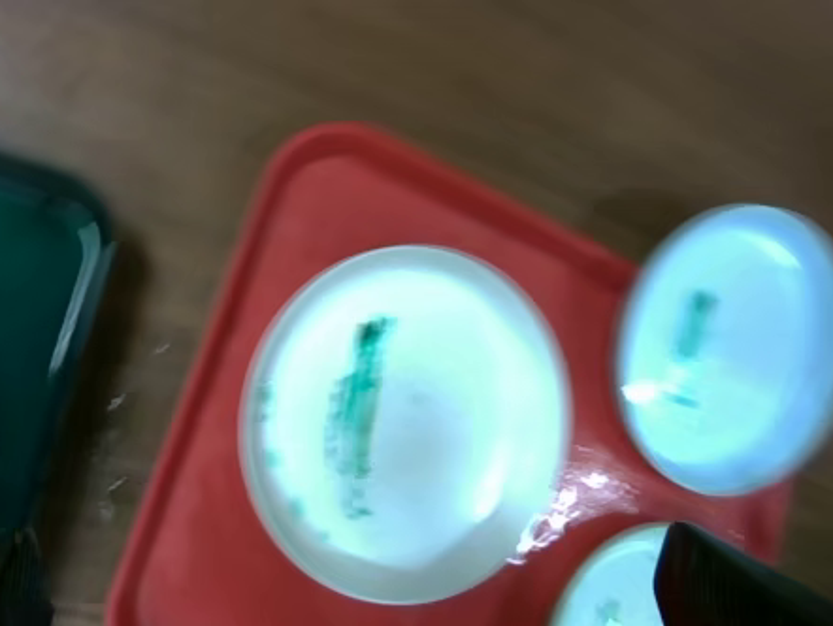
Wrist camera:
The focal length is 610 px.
Question: Suppose the arm on whichever side of the frame is closer handles the red tray at [221, 613]. Is that the right-side arm?
Answer: No.

Question: Taking x to grow rightward, would the offset dx = x_object - x_centre for the red tray at [221, 613] be positive or negative?
Answer: Negative.

